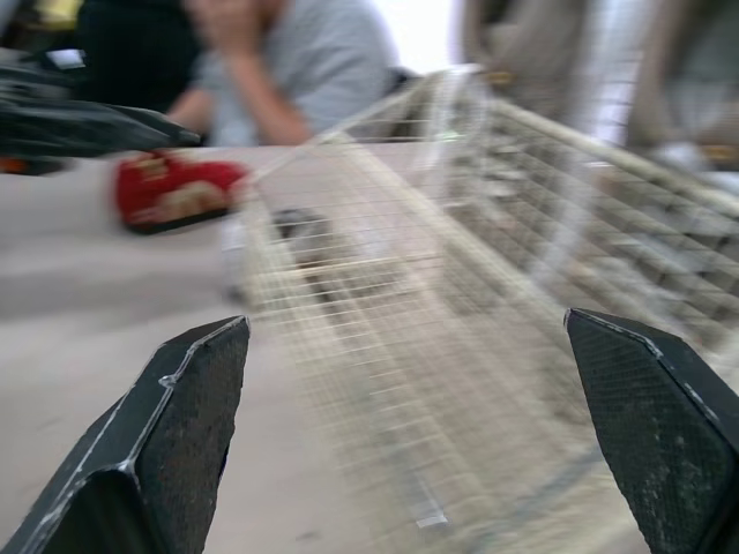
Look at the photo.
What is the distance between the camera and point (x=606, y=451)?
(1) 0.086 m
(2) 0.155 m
1
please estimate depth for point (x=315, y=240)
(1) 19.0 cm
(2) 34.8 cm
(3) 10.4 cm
2
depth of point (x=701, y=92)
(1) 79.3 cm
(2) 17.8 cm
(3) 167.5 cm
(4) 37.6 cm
2
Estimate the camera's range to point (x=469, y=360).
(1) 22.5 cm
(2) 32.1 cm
2
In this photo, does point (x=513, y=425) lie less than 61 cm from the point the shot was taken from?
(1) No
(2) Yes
2
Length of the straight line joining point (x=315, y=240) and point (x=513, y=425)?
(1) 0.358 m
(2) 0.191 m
2
